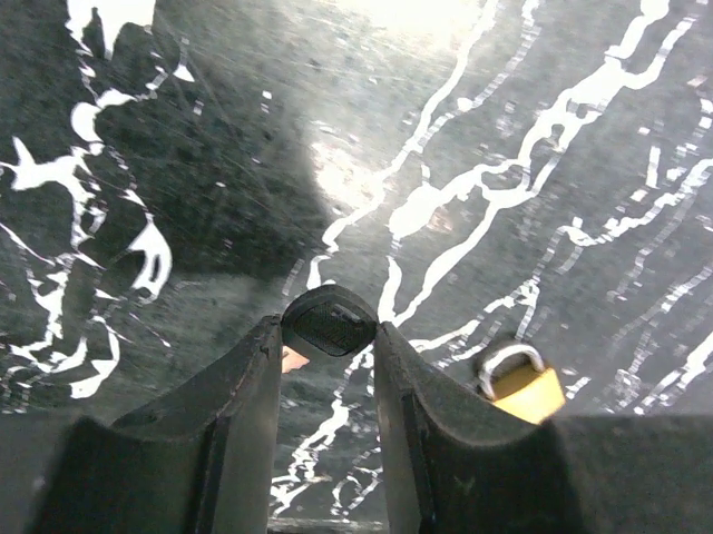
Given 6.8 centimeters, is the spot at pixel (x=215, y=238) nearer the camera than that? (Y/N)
N.
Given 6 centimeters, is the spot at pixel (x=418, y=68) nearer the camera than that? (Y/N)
N.
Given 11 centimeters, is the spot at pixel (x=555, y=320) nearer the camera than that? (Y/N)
N.
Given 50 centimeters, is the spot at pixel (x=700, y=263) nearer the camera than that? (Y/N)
Y.
